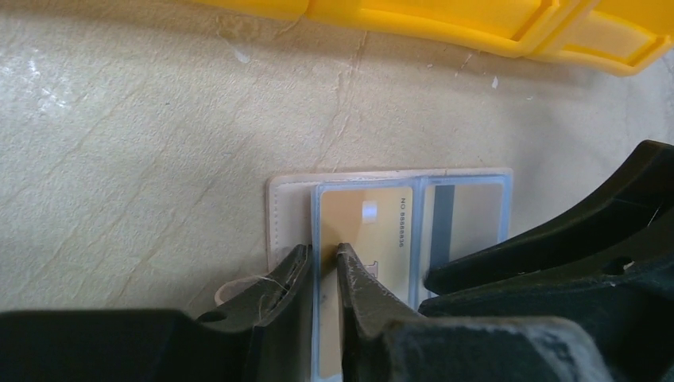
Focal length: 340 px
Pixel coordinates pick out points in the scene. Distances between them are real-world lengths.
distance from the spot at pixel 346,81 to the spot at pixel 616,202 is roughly 12.8cm
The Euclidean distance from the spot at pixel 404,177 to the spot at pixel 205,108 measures 10.0cm.
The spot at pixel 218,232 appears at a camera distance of 13.5cm.
